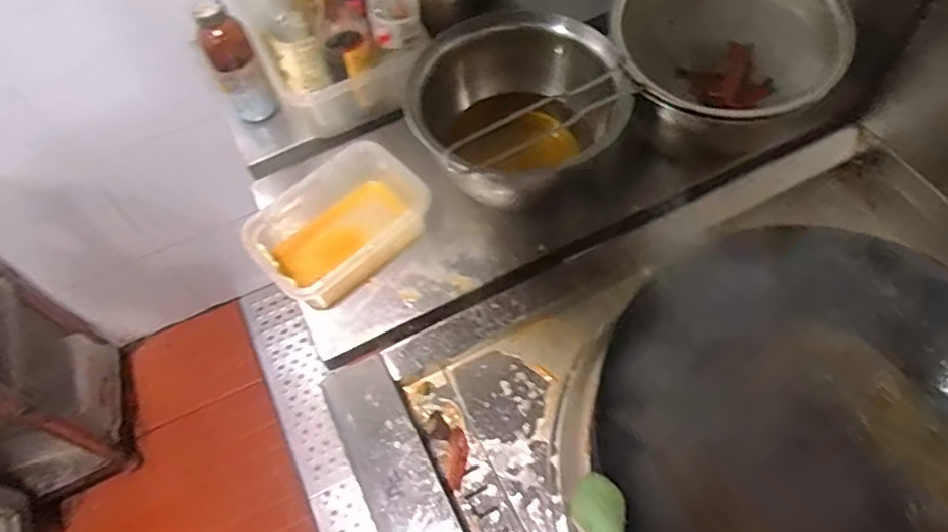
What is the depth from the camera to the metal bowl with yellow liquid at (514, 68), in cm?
80.6
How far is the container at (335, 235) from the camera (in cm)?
81.5
